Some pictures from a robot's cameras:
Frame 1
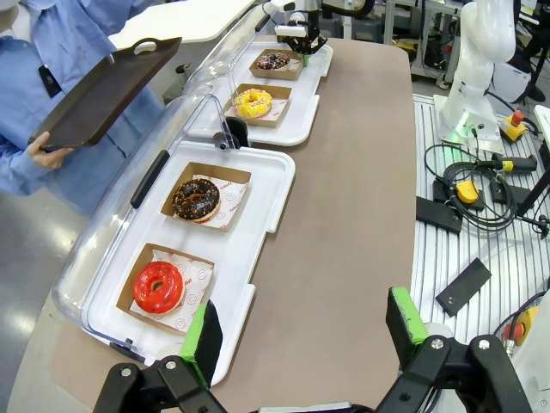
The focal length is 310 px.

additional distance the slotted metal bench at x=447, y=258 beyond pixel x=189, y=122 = 171 mm
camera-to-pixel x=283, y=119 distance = 705 mm
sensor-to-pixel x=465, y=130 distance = 798 mm
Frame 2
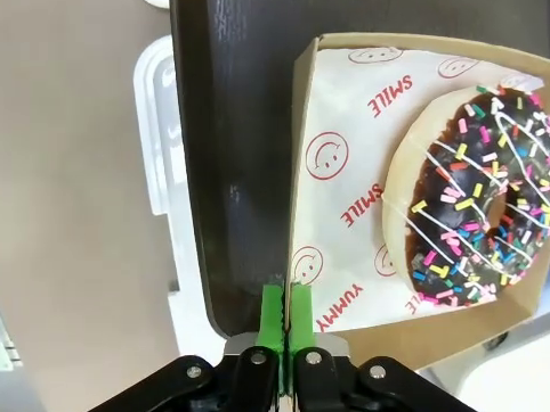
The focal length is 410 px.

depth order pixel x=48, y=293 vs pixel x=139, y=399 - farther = pixel x=48, y=293
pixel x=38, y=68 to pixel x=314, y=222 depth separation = 196 mm
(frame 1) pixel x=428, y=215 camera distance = 688 mm
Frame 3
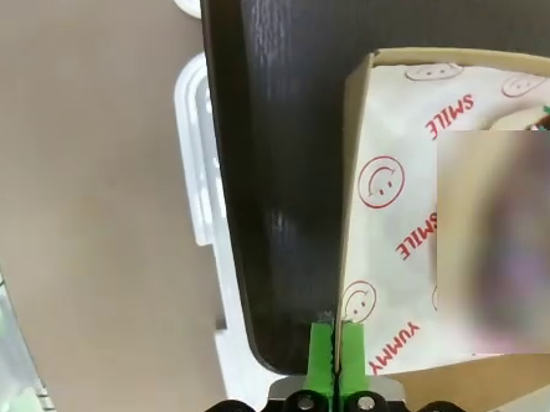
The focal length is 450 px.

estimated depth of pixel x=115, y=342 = 483 mm
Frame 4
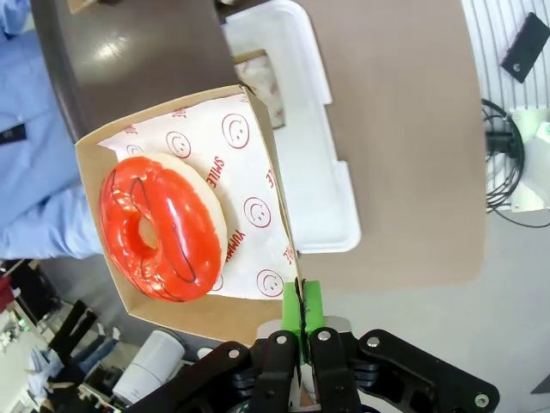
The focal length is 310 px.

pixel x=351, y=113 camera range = 479 mm
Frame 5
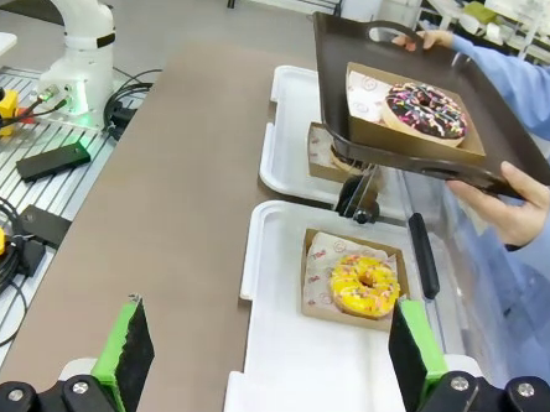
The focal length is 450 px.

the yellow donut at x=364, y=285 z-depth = 567 mm
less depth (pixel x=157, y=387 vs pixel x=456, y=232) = pixel x=157, y=387
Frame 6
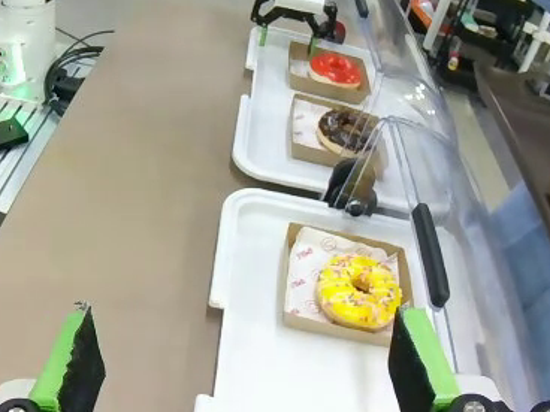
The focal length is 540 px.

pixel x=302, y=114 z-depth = 820 mm
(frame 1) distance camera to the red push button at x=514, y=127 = 770 mm
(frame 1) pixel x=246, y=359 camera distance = 435 mm
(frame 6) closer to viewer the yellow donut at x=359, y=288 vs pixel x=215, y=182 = the yellow donut at x=359, y=288
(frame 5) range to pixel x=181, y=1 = 3693 mm
